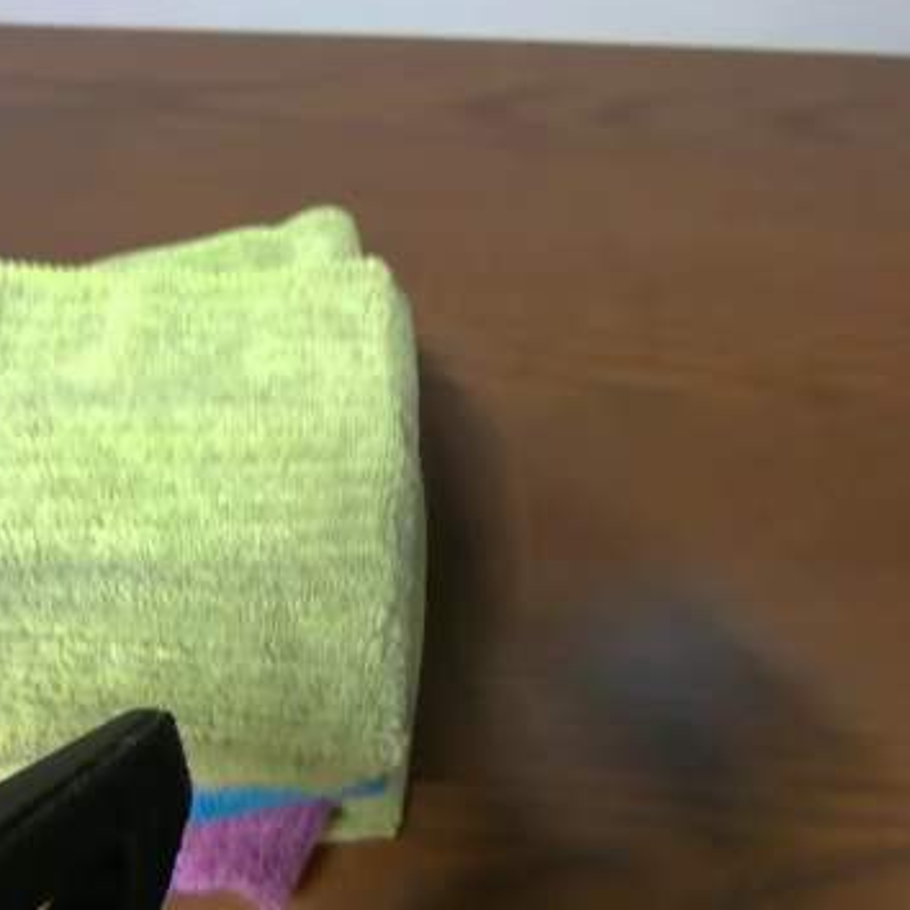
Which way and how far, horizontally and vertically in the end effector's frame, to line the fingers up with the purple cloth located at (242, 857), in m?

left by 0.077 / down by 0.110

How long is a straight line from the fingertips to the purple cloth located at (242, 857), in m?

0.151

